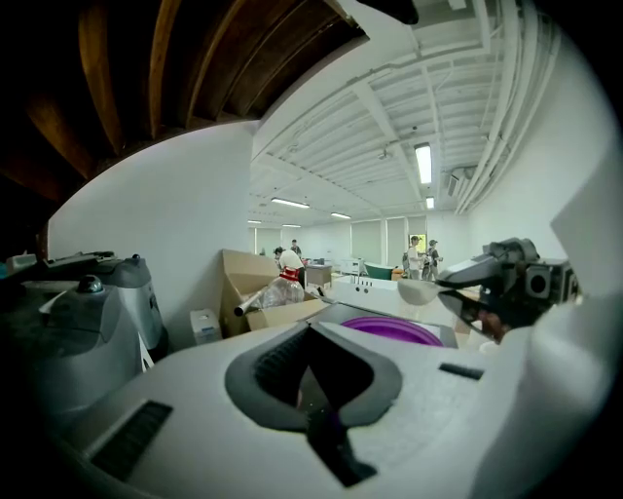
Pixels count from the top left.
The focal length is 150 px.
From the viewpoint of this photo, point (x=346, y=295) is 3.25 m away.
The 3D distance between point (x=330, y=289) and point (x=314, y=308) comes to 3.25 m.
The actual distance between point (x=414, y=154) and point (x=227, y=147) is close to 2.51 m.
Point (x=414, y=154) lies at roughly 1.74 m from the camera.
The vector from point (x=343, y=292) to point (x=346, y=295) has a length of 0.10 m.
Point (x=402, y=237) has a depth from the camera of 4.65 m.
